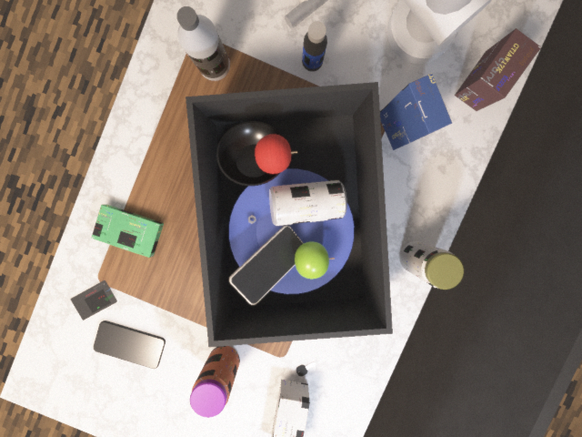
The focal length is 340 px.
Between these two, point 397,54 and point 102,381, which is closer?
point 397,54

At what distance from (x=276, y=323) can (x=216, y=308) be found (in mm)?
110

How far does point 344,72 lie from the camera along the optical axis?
0.69 meters

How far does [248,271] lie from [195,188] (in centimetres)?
16.5

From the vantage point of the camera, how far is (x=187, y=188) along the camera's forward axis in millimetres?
704

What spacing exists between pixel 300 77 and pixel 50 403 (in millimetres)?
877

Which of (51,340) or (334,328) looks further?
(51,340)

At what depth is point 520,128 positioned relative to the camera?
2.752 ft

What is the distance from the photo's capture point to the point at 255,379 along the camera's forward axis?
730 mm

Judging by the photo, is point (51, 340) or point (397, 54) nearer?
point (397, 54)

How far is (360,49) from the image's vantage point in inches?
27.12

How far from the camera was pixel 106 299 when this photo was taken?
0.72m

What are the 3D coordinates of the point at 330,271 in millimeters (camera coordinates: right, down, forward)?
(72, 97, 619)

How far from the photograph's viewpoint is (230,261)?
0.71 metres

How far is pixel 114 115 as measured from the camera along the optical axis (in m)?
0.70

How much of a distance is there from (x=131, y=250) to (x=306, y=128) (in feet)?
1.43

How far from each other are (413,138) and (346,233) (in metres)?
0.20

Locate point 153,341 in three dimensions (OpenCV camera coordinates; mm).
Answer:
(-292, 261, 717)

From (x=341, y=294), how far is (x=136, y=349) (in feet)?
1.48

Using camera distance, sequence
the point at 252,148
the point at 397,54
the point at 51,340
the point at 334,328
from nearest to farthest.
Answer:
1. the point at 334,328
2. the point at 252,148
3. the point at 397,54
4. the point at 51,340

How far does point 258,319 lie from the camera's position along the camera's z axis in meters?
0.64

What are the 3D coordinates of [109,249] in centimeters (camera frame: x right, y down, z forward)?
(-38.2, 6.6, 71.2)

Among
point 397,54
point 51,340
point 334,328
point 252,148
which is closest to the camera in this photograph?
point 334,328
